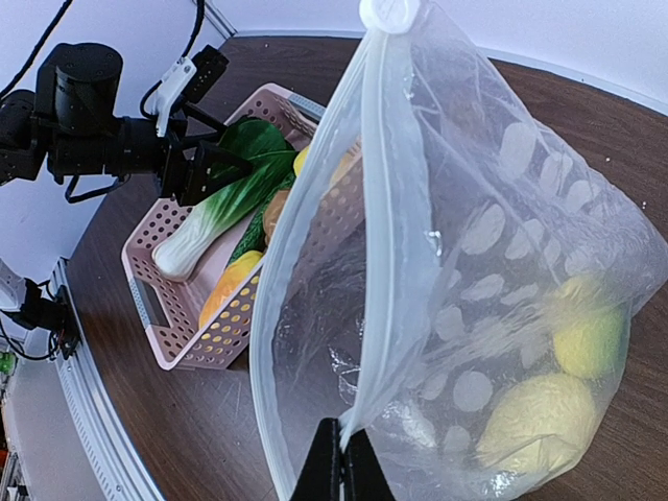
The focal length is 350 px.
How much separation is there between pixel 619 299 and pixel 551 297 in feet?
0.21

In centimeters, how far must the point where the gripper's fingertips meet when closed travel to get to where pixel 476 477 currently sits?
18.7

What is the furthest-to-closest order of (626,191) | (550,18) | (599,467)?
(550,18)
(626,191)
(599,467)

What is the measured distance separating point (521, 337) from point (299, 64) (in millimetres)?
529

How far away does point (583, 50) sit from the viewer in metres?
0.29

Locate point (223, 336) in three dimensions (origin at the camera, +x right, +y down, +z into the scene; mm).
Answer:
(-111, 85, 323)

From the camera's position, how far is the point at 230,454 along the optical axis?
325mm

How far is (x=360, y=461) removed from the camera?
70 mm

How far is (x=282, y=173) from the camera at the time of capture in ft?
1.30

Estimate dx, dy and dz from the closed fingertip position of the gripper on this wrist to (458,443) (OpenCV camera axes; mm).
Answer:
(81, 81, 119)

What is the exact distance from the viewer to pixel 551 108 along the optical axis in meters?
0.32

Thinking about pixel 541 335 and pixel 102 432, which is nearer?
pixel 541 335

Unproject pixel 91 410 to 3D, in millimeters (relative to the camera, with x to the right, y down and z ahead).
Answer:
(-417, 273, 451)

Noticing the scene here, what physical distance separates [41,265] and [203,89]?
0.77m

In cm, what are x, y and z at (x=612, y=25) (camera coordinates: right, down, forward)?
(28.7, -23.4, 24.2)

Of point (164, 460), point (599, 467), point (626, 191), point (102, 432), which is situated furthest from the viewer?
point (102, 432)

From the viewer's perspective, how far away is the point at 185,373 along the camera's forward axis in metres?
0.39

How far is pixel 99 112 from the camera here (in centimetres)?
22.6

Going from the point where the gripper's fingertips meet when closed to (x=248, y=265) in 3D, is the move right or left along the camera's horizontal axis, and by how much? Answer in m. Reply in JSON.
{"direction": "left", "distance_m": 0.088}

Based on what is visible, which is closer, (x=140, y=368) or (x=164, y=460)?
(x=164, y=460)

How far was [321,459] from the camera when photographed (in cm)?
7.1

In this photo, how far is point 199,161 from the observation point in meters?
0.30

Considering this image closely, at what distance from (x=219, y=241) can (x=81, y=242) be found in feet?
1.65

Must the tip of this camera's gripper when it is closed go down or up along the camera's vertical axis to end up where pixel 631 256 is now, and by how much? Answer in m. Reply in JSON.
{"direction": "up", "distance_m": 0.048}

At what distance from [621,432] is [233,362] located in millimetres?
384

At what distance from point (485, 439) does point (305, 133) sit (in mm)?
395

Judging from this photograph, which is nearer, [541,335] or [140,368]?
[541,335]
